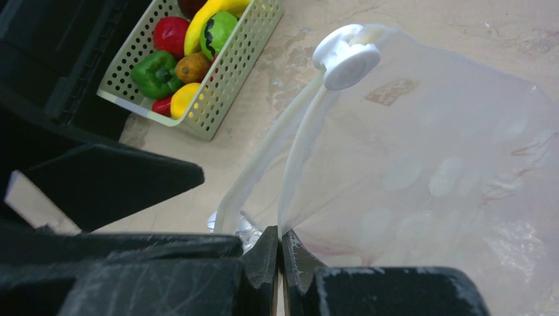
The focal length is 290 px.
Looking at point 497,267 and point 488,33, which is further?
point 488,33

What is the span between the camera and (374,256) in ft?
1.07

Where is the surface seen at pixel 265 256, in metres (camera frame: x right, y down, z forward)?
(-0.006, 0.031, 0.095)

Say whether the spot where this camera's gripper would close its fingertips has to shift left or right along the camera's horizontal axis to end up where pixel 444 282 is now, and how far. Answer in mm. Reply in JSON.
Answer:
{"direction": "right", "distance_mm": 21}

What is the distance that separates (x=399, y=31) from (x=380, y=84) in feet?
0.34

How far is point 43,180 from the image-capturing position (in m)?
0.14

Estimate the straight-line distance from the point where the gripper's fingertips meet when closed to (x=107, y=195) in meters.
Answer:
0.10

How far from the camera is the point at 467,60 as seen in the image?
37.0cm

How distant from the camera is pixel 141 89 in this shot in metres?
0.47

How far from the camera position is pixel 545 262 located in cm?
27.8

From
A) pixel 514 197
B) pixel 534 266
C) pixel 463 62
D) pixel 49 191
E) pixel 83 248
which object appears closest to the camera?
pixel 83 248

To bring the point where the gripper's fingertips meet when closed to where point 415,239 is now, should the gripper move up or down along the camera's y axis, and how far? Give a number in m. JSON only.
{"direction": "down", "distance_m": 0.052}

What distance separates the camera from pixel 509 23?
368 millimetres

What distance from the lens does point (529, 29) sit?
358 mm

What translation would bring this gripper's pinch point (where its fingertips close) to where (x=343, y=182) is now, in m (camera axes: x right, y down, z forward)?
(0.075, -0.010, 0.211)

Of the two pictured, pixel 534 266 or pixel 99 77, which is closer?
pixel 534 266

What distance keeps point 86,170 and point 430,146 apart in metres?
0.34

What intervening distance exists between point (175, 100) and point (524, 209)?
1.509 ft

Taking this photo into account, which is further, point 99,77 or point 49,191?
point 99,77

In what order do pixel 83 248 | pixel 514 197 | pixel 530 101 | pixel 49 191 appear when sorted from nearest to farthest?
pixel 83 248
pixel 49 191
pixel 514 197
pixel 530 101

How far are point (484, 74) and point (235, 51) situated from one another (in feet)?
1.11

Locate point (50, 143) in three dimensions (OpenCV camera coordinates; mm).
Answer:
(-111, -8, 134)

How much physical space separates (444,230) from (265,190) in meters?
0.23

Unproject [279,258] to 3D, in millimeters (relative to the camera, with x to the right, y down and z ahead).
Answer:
(-2, 34, 102)

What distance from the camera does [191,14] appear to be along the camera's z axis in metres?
0.50

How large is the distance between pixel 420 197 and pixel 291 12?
373mm

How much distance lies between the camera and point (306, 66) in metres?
0.45
